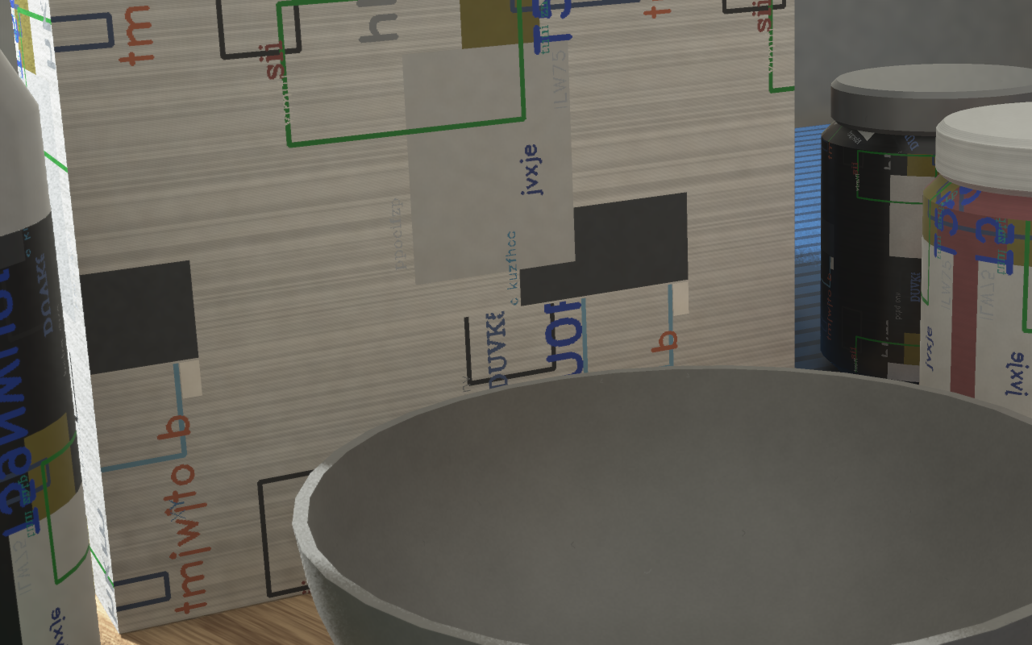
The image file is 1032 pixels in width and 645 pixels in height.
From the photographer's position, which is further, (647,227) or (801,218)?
(801,218)

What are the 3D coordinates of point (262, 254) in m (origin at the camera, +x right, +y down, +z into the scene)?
(-0.064, -0.017, 0.441)

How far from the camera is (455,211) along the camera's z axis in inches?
18.16

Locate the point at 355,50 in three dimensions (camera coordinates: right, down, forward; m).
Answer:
(-0.040, -0.068, 0.440)

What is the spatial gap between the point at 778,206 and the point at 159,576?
0.20m

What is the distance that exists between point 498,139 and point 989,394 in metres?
0.15

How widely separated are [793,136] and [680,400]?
0.336 feet

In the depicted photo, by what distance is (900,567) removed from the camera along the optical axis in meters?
0.41

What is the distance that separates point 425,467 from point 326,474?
1.62 inches

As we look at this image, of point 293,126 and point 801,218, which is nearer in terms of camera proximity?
point 293,126

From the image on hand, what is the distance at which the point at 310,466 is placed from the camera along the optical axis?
46.0cm

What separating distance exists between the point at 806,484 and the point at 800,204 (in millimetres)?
517

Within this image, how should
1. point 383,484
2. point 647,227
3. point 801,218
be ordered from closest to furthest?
point 383,484
point 647,227
point 801,218

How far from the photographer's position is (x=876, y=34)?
1.21 metres

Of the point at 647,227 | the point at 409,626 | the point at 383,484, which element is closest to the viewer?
the point at 409,626

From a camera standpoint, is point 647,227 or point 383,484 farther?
point 647,227

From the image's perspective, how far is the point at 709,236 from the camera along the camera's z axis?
496 mm

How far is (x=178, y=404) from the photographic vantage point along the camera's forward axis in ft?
1.45

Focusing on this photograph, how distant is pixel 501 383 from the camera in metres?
0.48

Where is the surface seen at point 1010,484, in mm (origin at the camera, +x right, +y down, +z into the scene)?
(111, 36, 392)

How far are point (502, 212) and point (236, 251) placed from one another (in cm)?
7.3

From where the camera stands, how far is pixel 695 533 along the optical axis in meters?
0.43

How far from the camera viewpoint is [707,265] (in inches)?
19.61
